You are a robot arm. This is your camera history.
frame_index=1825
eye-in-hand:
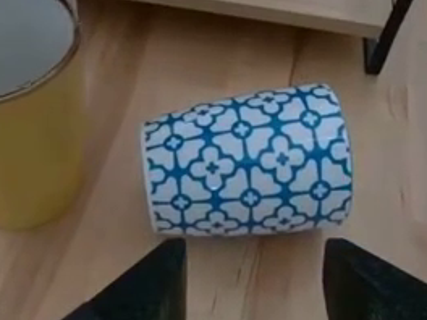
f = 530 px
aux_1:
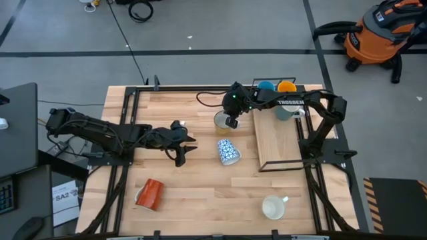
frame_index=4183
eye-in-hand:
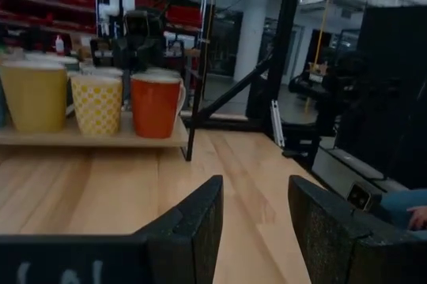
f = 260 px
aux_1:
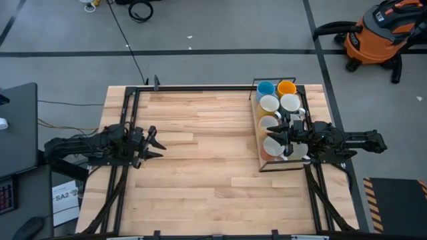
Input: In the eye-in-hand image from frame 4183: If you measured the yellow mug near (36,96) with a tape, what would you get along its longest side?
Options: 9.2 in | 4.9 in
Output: 4.9 in
